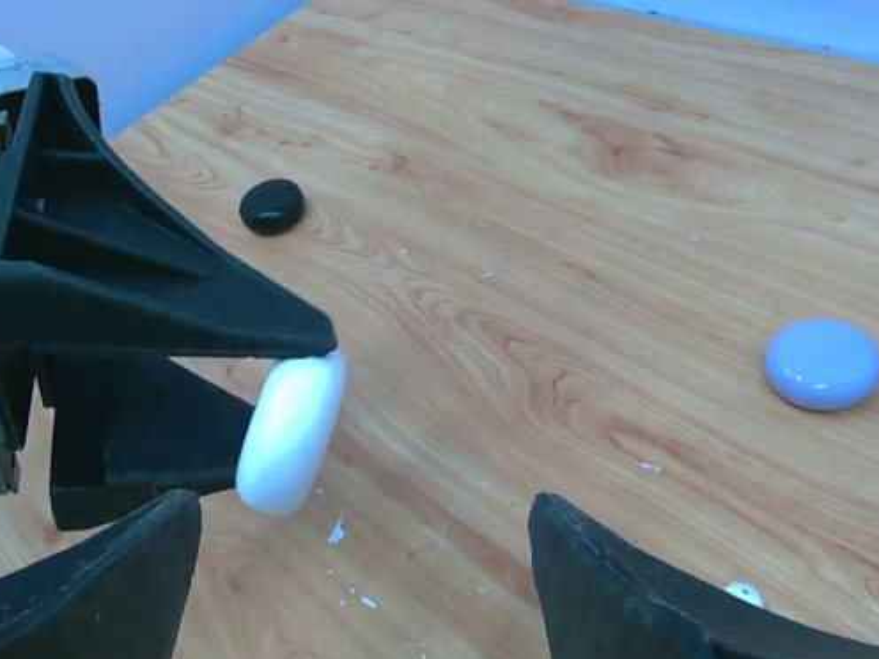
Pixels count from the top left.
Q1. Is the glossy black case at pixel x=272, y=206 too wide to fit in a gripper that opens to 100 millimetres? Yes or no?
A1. no

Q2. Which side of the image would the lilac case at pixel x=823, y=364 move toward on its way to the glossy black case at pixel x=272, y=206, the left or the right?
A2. left

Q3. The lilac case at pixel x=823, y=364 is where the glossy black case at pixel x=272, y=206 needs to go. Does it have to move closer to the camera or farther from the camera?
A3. closer

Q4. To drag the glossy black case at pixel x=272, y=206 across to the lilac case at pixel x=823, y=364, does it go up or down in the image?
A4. down

